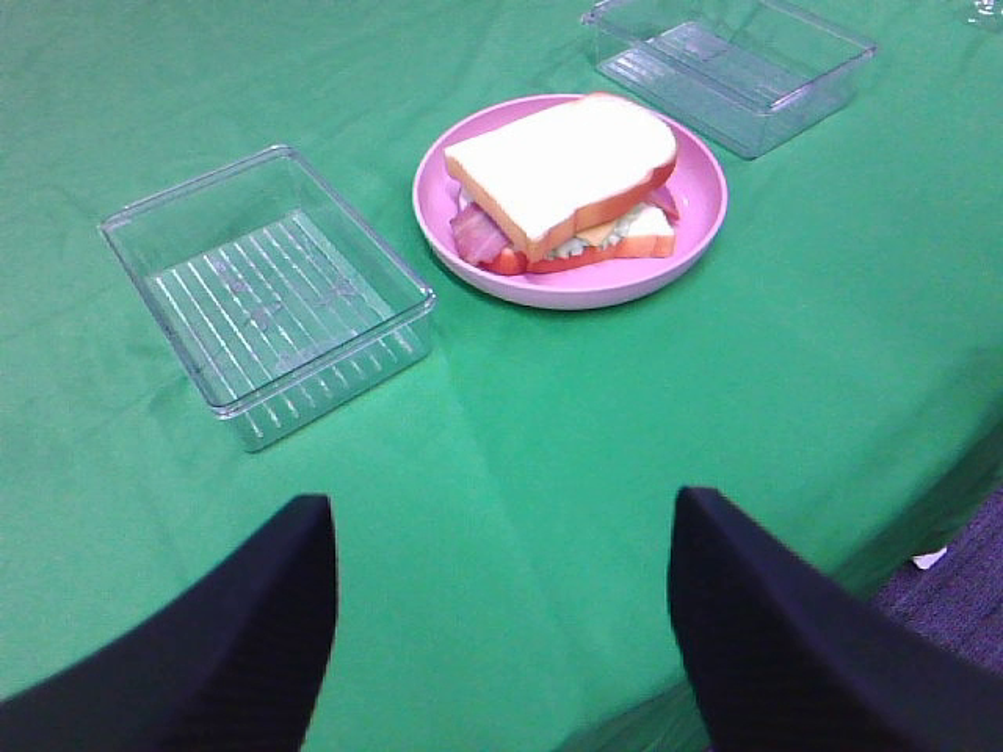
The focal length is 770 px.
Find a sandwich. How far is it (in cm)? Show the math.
Position in the image: (561, 187)
Endpoints: (459, 198), (672, 169)
Span in the image = √((672 − 459)² + (198 − 169)²) = 215 px
Actual span ≈ 14.3 cm
Distance from the camera = focal length × actual span / span in the image = 770 × 14.3 / 215 = 51.2 cm
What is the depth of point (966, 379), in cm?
44.9
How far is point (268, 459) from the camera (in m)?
0.425
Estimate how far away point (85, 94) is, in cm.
67.5
